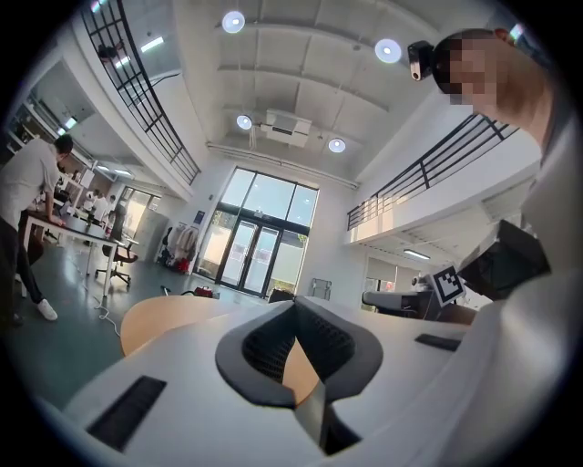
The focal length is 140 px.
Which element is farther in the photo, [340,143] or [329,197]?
[329,197]

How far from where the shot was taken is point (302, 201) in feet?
15.83

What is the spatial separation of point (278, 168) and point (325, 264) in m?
3.78

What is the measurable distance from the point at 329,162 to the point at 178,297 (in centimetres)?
569.4

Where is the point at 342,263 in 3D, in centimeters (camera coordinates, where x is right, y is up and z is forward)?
(158.4, -100.4, 423.8)

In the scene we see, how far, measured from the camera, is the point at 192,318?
21.57 inches

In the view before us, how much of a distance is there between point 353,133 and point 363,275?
15.722 feet

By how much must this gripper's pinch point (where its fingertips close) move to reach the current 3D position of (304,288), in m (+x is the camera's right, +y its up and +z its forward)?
(0.344, -1.621, 3.777)

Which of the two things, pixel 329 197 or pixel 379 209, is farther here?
pixel 329 197

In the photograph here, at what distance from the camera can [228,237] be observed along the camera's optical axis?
422.0 centimetres

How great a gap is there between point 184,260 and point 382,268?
663.4cm

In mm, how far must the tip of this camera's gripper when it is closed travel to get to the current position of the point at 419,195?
2732

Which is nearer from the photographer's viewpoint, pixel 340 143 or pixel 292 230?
pixel 340 143

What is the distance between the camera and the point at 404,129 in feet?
7.35

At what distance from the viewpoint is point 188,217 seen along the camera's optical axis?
3815 mm

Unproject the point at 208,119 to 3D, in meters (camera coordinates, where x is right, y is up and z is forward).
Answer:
(-2.829, 3.782, 3.410)

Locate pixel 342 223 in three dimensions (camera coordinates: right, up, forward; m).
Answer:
(1.729, 0.277, 4.590)

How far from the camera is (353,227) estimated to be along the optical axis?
397.3cm

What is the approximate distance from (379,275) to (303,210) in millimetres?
3698

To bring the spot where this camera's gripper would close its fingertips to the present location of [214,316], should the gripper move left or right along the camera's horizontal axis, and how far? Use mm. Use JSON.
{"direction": "left", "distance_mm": 465}

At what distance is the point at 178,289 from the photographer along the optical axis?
2245 millimetres

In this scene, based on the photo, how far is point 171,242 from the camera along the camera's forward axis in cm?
325.3

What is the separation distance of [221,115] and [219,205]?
11.101 ft

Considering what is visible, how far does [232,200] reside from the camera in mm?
4532

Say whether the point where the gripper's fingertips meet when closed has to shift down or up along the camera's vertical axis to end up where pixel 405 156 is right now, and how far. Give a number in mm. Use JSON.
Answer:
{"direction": "up", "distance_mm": 1800}
